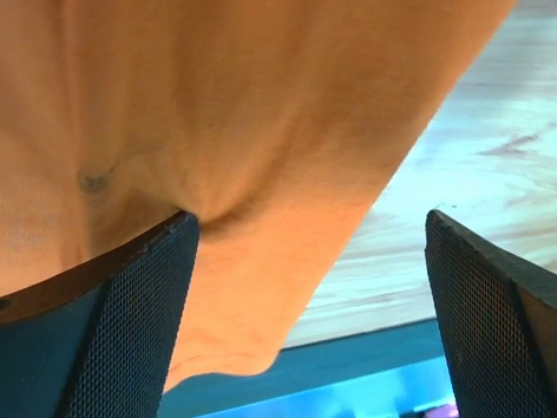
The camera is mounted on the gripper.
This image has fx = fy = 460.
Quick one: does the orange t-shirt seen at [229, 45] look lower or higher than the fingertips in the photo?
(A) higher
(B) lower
(A)
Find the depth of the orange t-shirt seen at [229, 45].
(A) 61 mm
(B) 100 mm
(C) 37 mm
(B)
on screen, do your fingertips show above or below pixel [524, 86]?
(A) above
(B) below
(B)
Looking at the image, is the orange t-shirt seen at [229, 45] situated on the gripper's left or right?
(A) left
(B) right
(A)
